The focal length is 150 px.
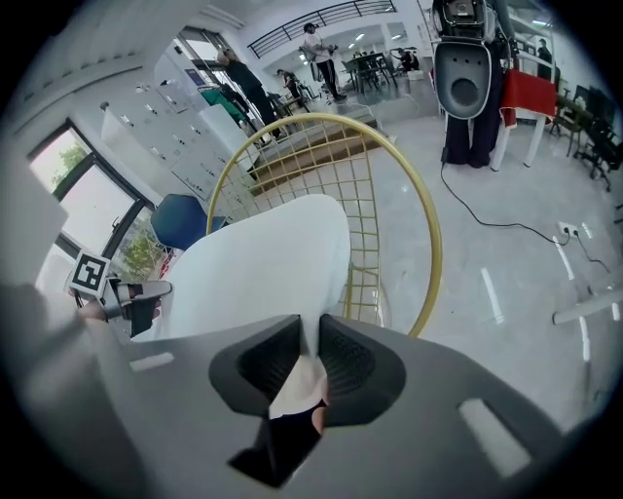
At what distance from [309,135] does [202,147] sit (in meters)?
1.349

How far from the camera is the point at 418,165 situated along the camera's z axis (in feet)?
3.179

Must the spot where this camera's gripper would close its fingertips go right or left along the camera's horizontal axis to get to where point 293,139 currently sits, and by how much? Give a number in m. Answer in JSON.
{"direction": "left", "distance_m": 0.261}

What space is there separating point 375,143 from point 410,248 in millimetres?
1217

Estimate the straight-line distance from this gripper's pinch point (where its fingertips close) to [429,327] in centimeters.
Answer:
71.6

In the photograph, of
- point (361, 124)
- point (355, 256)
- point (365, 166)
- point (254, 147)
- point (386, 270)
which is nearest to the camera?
point (361, 124)

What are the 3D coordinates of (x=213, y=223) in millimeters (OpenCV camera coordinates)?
(-744, -160, 991)

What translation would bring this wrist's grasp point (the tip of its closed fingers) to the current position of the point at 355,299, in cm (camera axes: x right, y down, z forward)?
(23.2, 23.0, 61.1)

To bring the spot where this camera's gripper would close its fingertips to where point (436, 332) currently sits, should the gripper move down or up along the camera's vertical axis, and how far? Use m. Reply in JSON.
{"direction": "down", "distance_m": 0.326}

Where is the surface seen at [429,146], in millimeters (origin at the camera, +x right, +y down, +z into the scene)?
(1105, -922, 1012)

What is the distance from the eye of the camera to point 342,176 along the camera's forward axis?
130.0cm

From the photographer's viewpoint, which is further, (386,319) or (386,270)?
(386,270)

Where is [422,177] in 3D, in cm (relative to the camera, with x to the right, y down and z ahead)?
(82.6, -49.9, 89.3)

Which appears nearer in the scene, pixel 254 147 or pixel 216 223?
pixel 216 223

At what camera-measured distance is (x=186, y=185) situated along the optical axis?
3.463 ft

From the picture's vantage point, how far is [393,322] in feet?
1.902

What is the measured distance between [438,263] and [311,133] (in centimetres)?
227.3

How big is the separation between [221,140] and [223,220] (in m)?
1.380

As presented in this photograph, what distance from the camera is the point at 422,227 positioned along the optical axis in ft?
2.398

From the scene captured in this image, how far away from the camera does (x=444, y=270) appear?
1.883 ft

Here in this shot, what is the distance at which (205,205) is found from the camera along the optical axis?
1233 millimetres

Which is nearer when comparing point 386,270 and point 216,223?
point 386,270

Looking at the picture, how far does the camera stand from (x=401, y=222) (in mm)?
811

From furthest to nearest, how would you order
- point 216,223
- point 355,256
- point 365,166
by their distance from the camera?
1. point 365,166
2. point 216,223
3. point 355,256

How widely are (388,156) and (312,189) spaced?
79.7 cm

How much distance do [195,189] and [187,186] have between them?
81 millimetres

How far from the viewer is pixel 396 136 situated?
1290 millimetres
